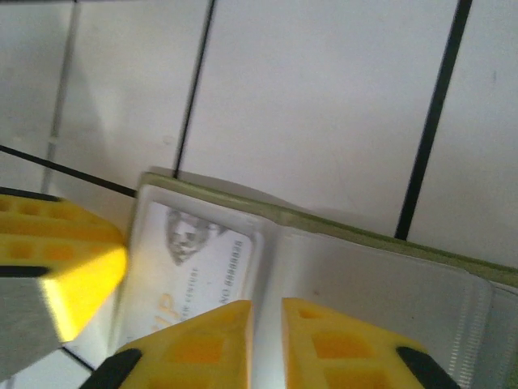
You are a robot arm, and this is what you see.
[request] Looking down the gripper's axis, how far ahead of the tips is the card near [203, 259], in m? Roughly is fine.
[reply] around 0.04m
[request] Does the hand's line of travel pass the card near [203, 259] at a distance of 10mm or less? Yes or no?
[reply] no
